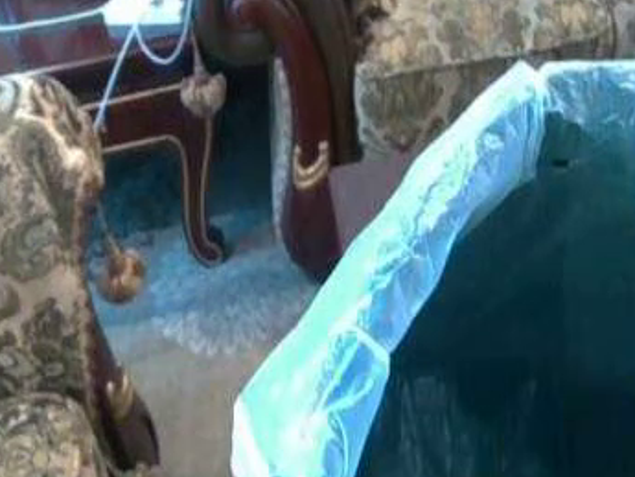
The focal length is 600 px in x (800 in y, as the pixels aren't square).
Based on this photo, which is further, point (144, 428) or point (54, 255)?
point (144, 428)

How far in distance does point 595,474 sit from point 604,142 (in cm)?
13.2

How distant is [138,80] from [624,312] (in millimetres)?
1159

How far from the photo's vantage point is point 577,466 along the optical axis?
0.29 m

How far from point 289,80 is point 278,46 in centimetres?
5.7

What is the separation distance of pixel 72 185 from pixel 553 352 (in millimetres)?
663

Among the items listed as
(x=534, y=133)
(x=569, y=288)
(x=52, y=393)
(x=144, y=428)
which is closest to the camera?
(x=534, y=133)

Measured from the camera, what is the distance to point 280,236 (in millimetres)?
1420

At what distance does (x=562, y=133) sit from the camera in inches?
8.71

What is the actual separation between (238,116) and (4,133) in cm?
66.0

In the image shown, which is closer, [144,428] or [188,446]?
[144,428]

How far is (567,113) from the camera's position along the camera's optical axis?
21.8 cm

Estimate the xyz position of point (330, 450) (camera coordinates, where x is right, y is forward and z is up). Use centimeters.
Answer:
(0.4, 16.1, -4.3)

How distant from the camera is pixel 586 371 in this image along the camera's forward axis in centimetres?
28.6

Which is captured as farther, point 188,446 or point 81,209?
point 188,446

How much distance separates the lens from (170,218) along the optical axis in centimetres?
160.9

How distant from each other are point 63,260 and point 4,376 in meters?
0.14

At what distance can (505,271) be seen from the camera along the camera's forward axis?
10.34 inches

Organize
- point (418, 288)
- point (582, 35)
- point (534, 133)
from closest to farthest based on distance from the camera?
1. point (418, 288)
2. point (534, 133)
3. point (582, 35)

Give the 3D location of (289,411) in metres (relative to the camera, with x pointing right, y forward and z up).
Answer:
(-0.008, 0.173, -0.038)

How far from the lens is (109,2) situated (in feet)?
4.60

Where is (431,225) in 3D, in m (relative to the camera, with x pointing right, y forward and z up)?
(0.033, 0.177, 0.003)

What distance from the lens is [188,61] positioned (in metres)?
1.25
